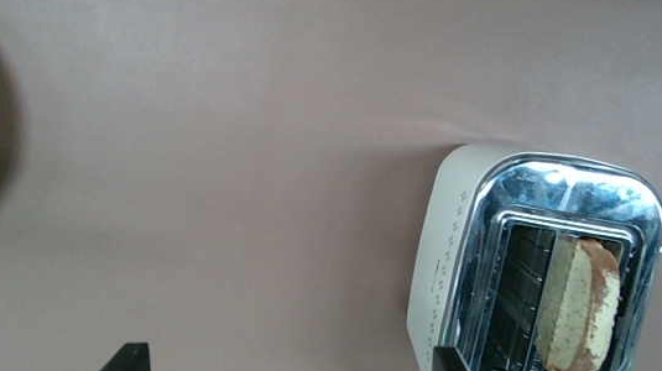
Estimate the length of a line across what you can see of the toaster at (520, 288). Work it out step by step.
True size ≈ 20.2 cm
Endpoints: (416, 263), (643, 319)
Size in the image = √((643 - 416)² + (319 - 263)²) = 234 px
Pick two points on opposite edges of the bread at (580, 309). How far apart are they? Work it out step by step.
True size ≈ 5.3 cm
Endpoints: (540, 302), (613, 315)
Size in the image = √((613 - 540)² + (315 - 302)²) = 74 px
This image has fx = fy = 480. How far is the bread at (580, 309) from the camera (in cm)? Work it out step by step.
Depth = focal length × true size / size in the image = 480 × 5.3 / 74 = 34.4 cm
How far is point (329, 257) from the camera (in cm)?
55.8
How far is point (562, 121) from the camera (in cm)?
53.2
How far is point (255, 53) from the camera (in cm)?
53.1
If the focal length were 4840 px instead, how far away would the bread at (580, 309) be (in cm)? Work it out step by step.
Depth = focal length × true size / size in the image = 4840 × 5.3 / 74 = 346.6 cm
